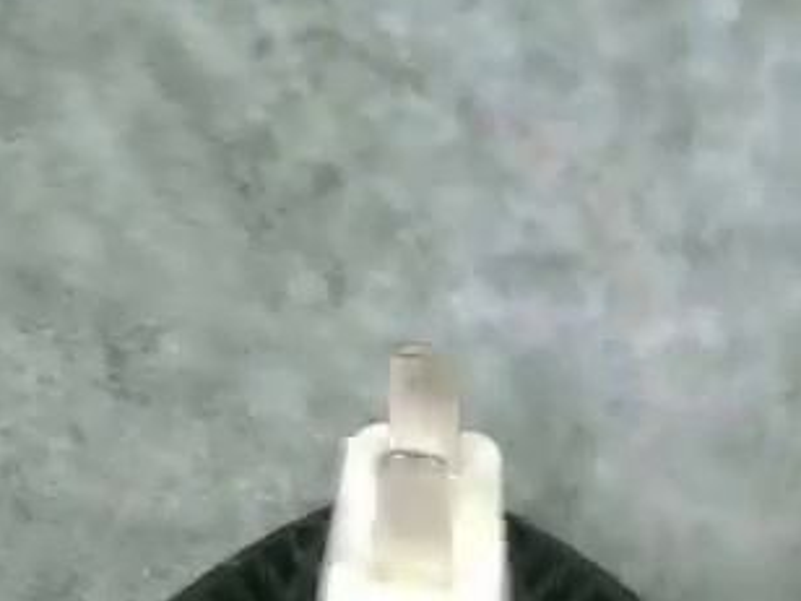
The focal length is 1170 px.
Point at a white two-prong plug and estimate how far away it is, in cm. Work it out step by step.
Location: (412, 591)
Opposite edges: (323, 567), (505, 567)
Size in the image = 505 - 323 = 182 px
True size ≈ 1.8 cm
Distance = focal length * true size / size in the image = 1170 * 1.8 / 182 = 11.6 cm
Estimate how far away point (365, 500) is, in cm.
11.6
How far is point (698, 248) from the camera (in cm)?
12.8
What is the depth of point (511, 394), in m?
0.138
